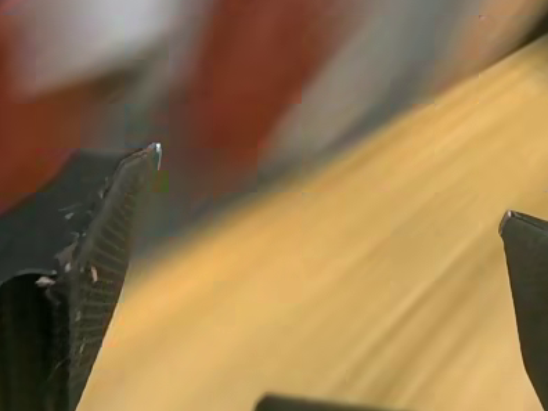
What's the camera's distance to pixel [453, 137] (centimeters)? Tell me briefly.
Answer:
In this image, the depth of pixel [453, 137] is roughly 35.5 cm.
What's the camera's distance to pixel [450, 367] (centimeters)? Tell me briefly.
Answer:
In this image, the depth of pixel [450, 367] is roughly 25.5 cm.
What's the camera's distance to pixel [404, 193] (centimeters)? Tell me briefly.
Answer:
In this image, the depth of pixel [404, 193] is roughly 32.0 cm.
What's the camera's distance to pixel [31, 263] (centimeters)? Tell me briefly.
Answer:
In this image, the depth of pixel [31, 263] is roughly 6.4 cm.
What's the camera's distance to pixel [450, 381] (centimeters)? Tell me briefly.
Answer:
In this image, the depth of pixel [450, 381] is roughly 25.1 cm.
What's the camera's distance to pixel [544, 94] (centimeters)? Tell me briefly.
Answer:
In this image, the depth of pixel [544, 94] is roughly 40.0 cm.
